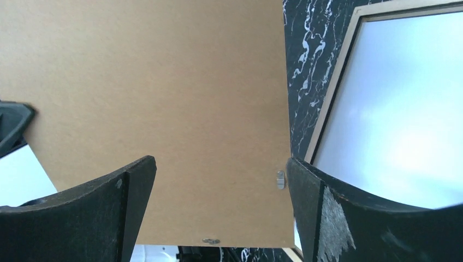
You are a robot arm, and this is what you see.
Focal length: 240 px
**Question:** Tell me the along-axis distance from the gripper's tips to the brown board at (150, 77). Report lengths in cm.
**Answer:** Still 9.3 centimetres.

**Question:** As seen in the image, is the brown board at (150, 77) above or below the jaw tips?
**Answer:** The brown board at (150, 77) appears above the jaw tips in the image.

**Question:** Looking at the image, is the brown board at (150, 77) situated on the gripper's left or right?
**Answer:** I'm going with left.

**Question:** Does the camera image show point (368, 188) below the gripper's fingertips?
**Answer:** Yes.

